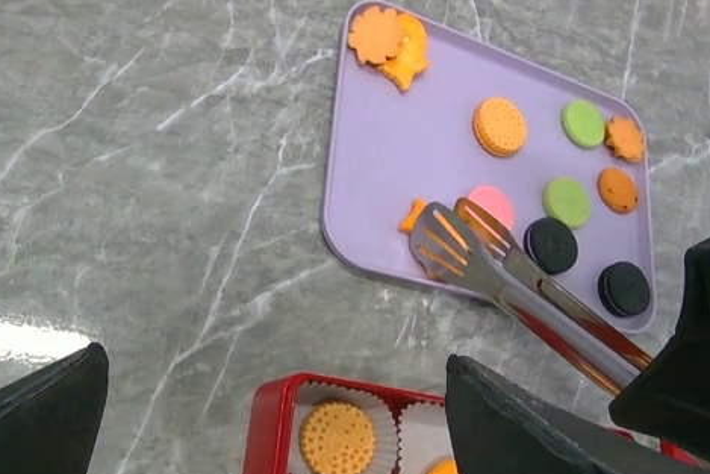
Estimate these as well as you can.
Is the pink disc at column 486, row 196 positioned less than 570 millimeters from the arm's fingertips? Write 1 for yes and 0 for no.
1
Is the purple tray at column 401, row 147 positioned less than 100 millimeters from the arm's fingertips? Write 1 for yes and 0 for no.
0
